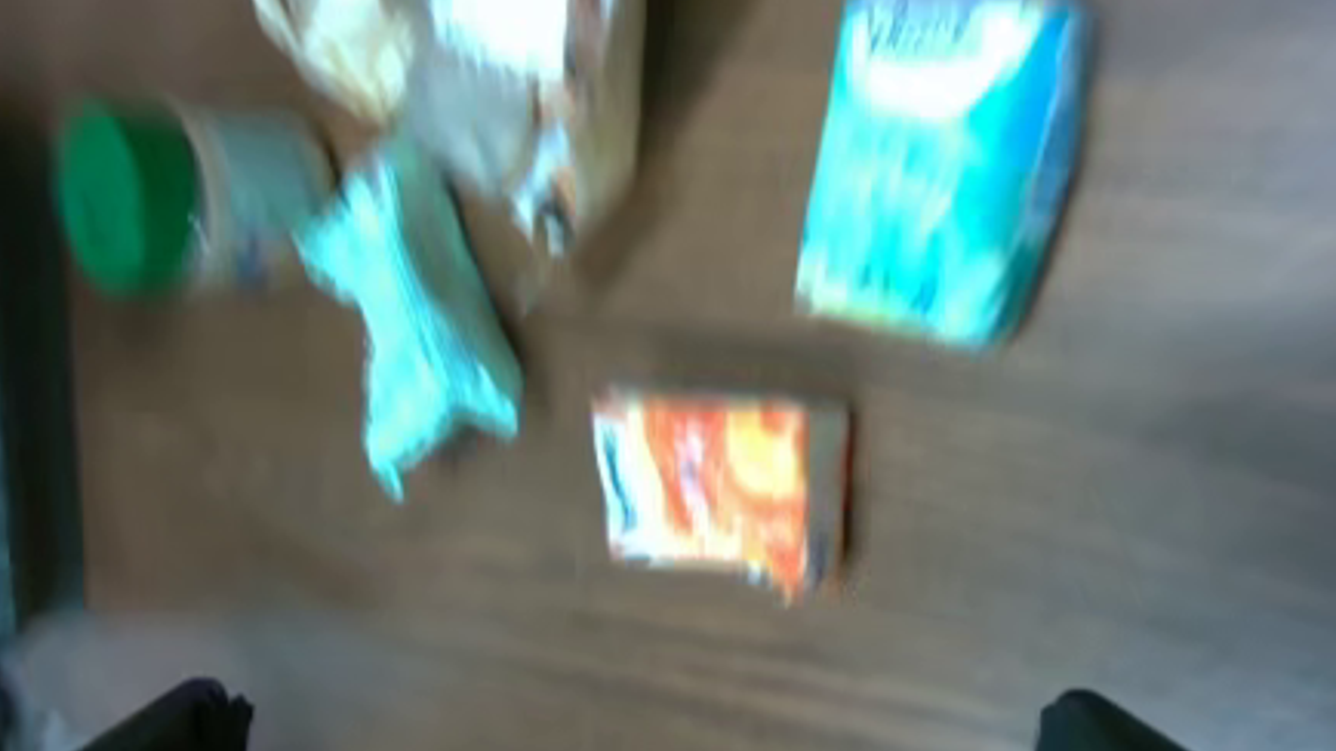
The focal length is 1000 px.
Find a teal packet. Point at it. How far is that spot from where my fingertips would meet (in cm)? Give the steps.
Where the fingertips would meet: at (663, 738), depth ≈ 9.5 cm
Teal packet: at (958, 78), depth ≈ 21.4 cm
Forward = object depth - fingertip depth = 21.4 - 9.5 = 11.9 cm
Right of the fingertips ≈ 6.3 cm
Down from the fingertips ≈ -9.8 cm
Distance = √(forward² + right² + down²) = √(11.9² + 6.3² + (-9.8)²) = 16.7 cm
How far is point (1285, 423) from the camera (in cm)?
20.9
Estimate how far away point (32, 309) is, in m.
0.60
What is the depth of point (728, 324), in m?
0.30
